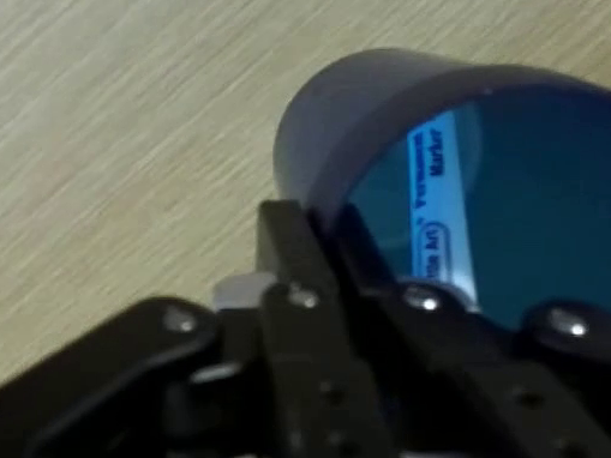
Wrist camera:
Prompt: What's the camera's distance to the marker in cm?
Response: 19.2 centimetres

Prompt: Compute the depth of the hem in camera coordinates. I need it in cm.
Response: not visible

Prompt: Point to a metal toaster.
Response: metal toaster not visible

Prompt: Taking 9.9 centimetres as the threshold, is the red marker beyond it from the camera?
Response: not in the image

